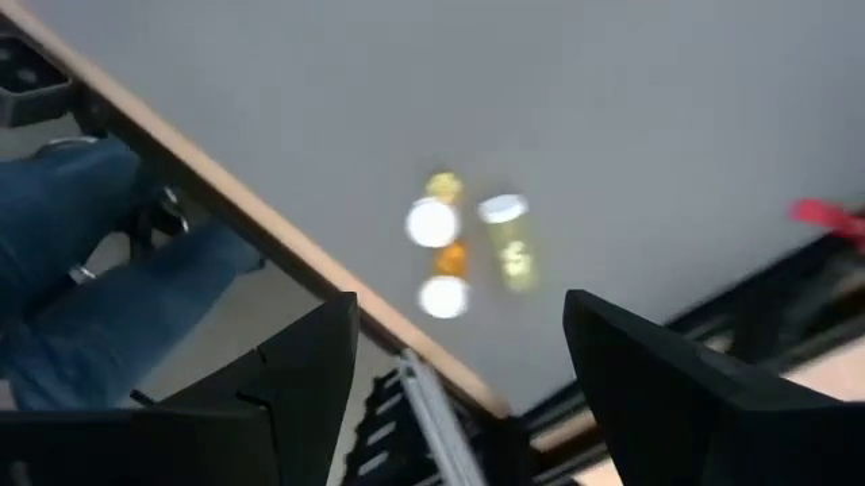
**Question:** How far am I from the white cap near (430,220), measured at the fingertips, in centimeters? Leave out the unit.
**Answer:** 12.9

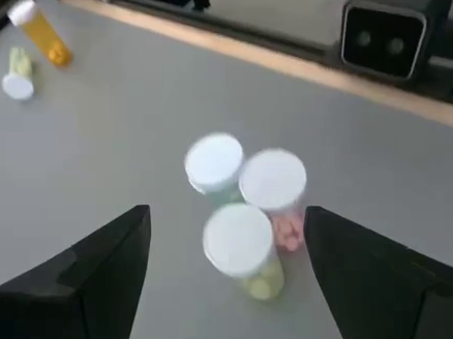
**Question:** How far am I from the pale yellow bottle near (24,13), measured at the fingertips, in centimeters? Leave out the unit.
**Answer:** 28.8

